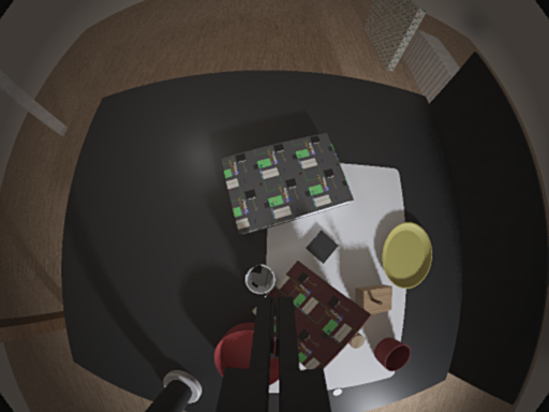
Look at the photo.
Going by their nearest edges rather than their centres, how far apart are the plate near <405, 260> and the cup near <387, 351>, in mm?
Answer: Around 117 millimeters.
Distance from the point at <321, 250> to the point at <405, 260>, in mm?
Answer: Around 207 millimeters.
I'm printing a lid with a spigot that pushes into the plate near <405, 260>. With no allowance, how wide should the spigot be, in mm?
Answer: Around 144 millimeters.
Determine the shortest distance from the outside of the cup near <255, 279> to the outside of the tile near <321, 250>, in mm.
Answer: Around 78 millimeters.
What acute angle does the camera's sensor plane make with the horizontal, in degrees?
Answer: Around 13 deg.
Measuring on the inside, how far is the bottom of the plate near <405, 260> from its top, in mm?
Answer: Around 11 millimeters.
